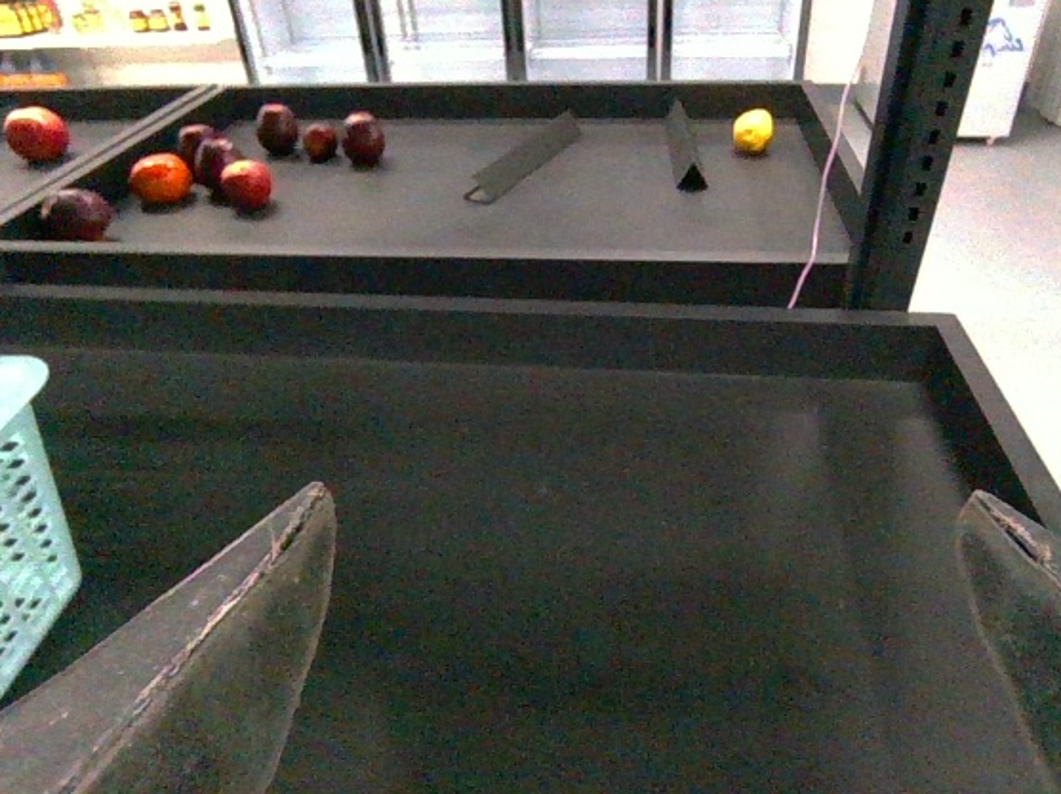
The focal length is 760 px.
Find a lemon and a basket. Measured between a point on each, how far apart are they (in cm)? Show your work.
Lemon: pixel (753, 130), depth ~ 129.6 cm
Basket: pixel (12, 518), depth ~ 49.3 cm
Difference across the image ~ 82.2 cm
Depth difference = 129.6 - 49.3 = 80.3 cm
Distance = sqrt(difference across the image**2 + depth difference**2) = sqrt(82.2**2 + 80.3**2) = 114.9 cm
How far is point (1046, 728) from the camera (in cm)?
8.4
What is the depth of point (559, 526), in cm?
63.3
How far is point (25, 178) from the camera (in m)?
1.34
